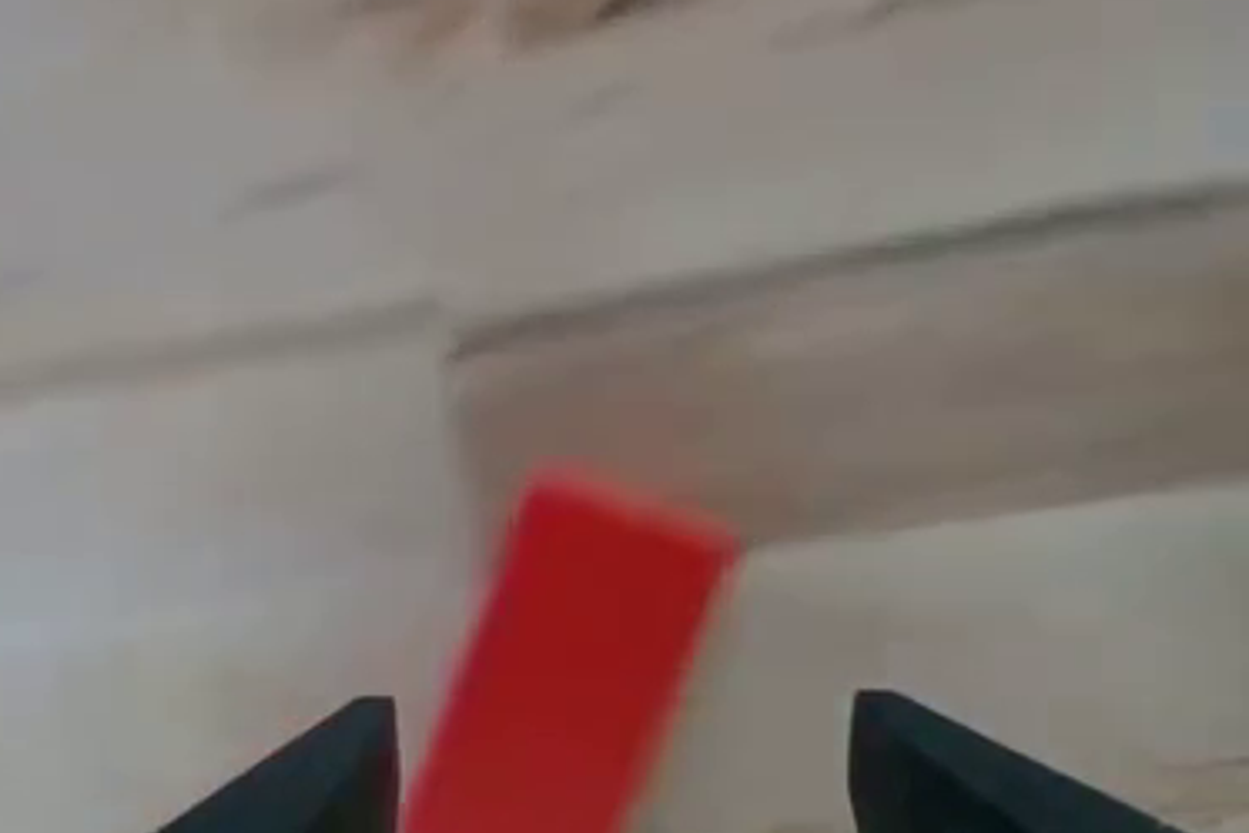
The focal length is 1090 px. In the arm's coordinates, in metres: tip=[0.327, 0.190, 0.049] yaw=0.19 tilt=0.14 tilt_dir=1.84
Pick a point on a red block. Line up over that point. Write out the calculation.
Red block: pixel (564, 690)
Going straight down, the gripper lands at: (615, 623)
Gap right in the picture ≈ -0.007 m
Gap up in the picture ≈ -0.010 m
Picture right, in the arm's axes = (cos(yaw), sin(yaw)) = (cos(0.19), sin(0.19)) = (0.982, 0.189)
Picture up, in the arm's axes = (-sin(yaw), cos(yaw)) = (-0.189, 0.982)
Move = gap right * picture right + gap up * picture up = -0.007 * (0.982, 0.189) + (-0.010) * (-0.189, 0.982) = (-0.005, -0.011) m
New position = tip + move = (0.327, 0.190) + (-0.005, -0.011) = (0.322, 0.179) m
Length of the move = sqrt((-0.005)^2 + (-0.011)^2) = 0.012 m
Lined up already (within 0.02 m)? 0.012 < 0.02, so yes
